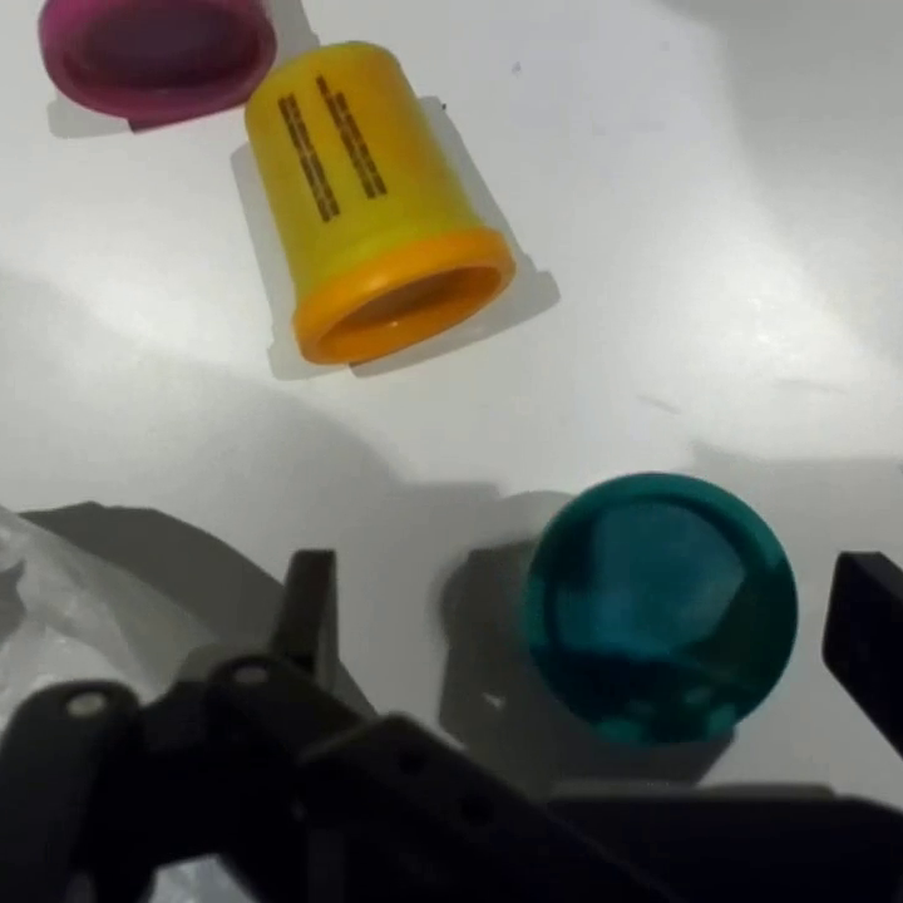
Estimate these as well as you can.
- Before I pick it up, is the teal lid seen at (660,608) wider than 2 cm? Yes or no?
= Yes.
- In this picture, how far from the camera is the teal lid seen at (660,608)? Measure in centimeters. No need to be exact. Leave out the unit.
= 18
